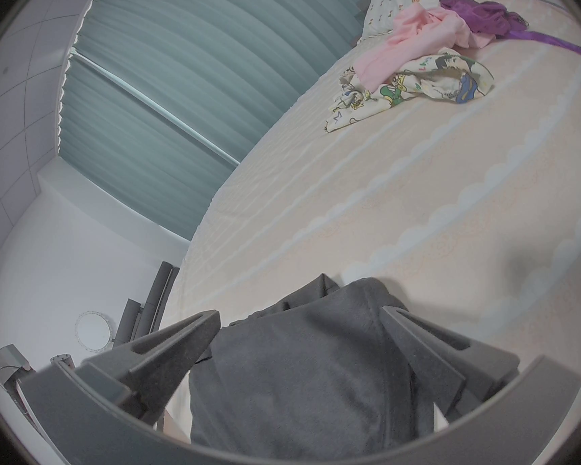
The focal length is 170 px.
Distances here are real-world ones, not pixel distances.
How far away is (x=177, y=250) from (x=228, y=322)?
249.4 centimetres

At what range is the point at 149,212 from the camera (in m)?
1.995

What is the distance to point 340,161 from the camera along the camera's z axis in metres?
0.240

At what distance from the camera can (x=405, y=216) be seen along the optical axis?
0.130 metres

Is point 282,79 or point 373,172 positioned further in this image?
point 282,79

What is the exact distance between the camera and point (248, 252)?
1.081 feet

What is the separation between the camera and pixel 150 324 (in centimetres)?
159.7

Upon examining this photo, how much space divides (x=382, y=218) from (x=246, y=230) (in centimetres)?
30.7

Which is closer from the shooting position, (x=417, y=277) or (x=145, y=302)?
(x=417, y=277)

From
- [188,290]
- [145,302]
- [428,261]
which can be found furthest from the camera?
[145,302]

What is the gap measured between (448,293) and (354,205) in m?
0.124

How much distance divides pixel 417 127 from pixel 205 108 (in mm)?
1657

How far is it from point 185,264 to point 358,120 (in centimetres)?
104.2

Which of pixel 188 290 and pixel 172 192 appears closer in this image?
pixel 188 290

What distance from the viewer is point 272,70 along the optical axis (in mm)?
1024

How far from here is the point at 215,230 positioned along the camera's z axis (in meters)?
0.674

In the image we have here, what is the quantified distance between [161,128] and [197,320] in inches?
77.16

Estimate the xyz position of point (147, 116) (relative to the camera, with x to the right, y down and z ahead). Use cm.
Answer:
(-135.6, -106.9, 115.6)

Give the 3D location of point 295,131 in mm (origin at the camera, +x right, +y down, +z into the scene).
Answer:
(15, -335, 531)

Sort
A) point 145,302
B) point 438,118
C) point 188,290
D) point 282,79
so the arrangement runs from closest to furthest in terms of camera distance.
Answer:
1. point 438,118
2. point 188,290
3. point 282,79
4. point 145,302

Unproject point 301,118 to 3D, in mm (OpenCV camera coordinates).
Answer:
(40, -419, 570)

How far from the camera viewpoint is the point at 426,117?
0.148 meters

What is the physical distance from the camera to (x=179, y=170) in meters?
1.618
